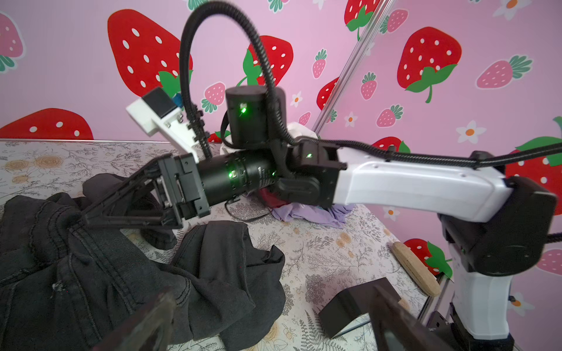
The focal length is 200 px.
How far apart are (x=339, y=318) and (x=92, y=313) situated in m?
0.342

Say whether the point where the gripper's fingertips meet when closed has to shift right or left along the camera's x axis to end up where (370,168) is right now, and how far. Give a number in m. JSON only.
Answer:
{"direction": "right", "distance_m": 0.102}

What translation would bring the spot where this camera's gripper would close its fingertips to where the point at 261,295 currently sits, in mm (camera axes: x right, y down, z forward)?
(-21, 136, 255)

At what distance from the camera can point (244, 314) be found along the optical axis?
30.3 cm

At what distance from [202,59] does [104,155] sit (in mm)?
322

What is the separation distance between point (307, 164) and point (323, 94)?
2.468ft

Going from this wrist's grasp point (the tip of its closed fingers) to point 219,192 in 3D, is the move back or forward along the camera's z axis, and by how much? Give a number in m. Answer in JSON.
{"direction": "forward", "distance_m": 0.115}

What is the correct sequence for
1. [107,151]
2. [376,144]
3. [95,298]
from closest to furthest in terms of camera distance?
[95,298] → [107,151] → [376,144]

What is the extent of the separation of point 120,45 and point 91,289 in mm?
444

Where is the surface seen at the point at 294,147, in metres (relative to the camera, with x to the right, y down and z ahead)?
(0.023, -0.037, 0.216)

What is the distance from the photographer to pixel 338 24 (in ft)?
2.190

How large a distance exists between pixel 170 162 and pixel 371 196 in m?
0.207

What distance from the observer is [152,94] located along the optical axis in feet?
0.675

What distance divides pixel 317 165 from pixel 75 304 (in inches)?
11.28

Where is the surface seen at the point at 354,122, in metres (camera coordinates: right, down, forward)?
(0.344, -0.241, 0.838)

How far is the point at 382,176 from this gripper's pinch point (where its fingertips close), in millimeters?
169

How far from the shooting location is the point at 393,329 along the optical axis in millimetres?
74

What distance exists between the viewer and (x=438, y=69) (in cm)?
61.6

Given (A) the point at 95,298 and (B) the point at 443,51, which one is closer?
(A) the point at 95,298

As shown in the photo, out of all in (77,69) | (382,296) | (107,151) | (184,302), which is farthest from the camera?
(107,151)

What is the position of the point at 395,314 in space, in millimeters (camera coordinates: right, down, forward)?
(45, 46, 73)

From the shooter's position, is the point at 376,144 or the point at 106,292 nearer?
the point at 106,292

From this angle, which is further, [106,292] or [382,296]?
[106,292]

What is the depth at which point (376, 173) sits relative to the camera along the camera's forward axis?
203 millimetres

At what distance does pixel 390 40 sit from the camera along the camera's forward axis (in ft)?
2.304

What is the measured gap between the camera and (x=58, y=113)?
1.388 ft

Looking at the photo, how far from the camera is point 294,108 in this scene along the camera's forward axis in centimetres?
80.8
